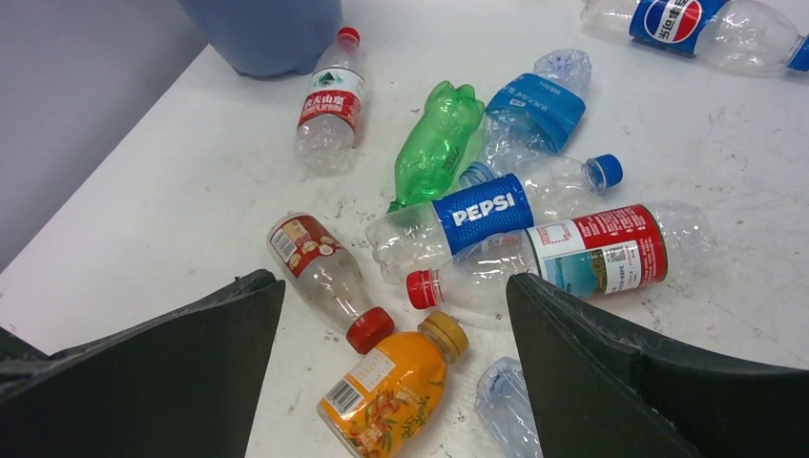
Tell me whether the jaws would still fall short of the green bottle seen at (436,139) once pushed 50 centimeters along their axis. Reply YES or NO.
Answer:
NO.
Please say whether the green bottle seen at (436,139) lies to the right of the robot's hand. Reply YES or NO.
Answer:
YES.
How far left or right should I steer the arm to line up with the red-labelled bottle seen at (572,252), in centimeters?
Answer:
Right: 12.9 centimeters.
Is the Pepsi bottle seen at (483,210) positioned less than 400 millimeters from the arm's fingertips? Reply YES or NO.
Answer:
YES.
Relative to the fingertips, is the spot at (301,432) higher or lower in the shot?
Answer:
Lower.
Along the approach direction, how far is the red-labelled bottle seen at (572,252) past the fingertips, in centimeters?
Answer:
About 9.9 centimeters.
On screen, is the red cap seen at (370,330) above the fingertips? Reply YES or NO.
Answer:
NO.
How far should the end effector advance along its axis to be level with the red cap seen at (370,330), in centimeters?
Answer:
About 7.0 centimeters.
